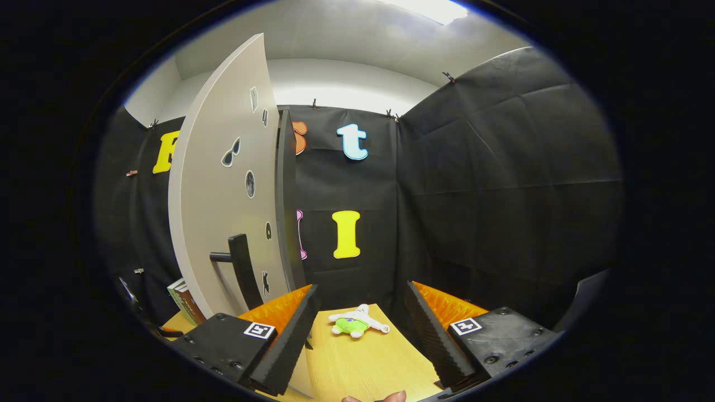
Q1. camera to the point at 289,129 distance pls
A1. roughly 480 millimeters

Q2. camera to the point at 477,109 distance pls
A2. roughly 505 millimeters

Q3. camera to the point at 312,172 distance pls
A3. roughly 934 millimeters

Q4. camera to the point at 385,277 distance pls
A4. roughly 1093 millimeters

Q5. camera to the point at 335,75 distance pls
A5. roughly 1116 millimeters

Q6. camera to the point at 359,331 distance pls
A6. roughly 519 millimeters

